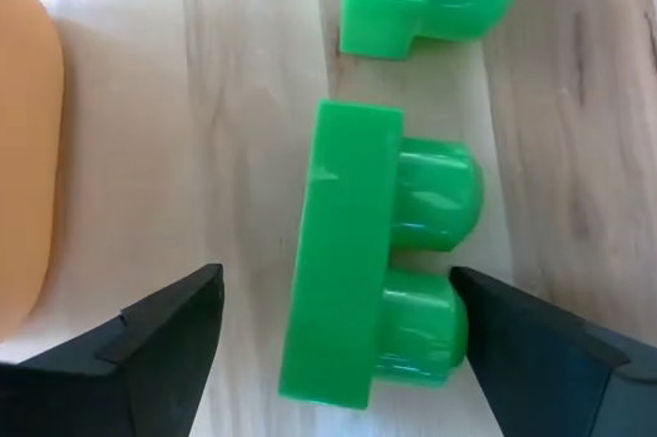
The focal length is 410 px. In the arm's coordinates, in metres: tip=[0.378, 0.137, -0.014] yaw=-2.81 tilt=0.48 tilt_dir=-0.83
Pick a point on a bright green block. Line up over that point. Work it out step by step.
Bright green block: at (364, 304)
Going straight down, the gripper lands at: (347, 286)
Gap right in the picture ≈ 0.007 m
Gap up in the picture ≈ 0.000 m
Picture right, in the arm's axes = (cos(yaw), sin(yaw)) = (cos(-2.81), sin(-2.81)) = (-0.946, -0.326)
Picture up, in the arm's axes = (-sin(yaw), cos(yaw)) = (0.326, -0.946)
Move = gap right × picture right + gap up × picture up = 0.007 × (-0.946, -0.326) + 0.000 × (0.326, -0.946) = (-0.007, -0.002) m
Goal = tip + move = (0.378, 0.137) + (-0.007, -0.002) = (0.371, 0.135) m
Length of the move = √((-0.007)² + (-0.002)²) = 0.007 m
Lined up to begin with (within 0.02 m)? 0.007 < 0.02, so yes
